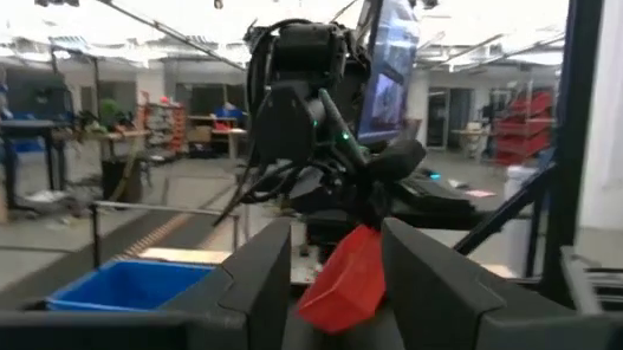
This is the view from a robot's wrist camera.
From this vantage point, how far off is the surface at (58, 162) (metres)? Roughly is fine. Leave out the unit.
=> 3.7
What's the distance from my viewpoint to the surface at (423, 107) (metres)? Roughly is fine. Leave out the unit.
=> 4.6
Could you tell me how far apart the surface at (117, 173) and the surface at (423, 107) really are (metres)? Roughly is fine. Leave out the unit.
=> 3.5
Which sits in front relative to the camera, the surface at (228, 295) or the surface at (205, 112)?
=> surface at (228, 295)
Next, the distance between the surface at (479, 52) and the surface at (13, 137). Report lengths in metres. Roughly is fine. Leave out the unit.
=> 4.9
Quick check: how far is the surface at (58, 162) from the surface at (228, 295) (metres)? Roughly is fine. Leave out the unit.
=> 4.5
I'd like the distance from the camera to the surface at (479, 52). Report lengths in metres. Roughly is fine. Leave out the unit.
=> 4.5
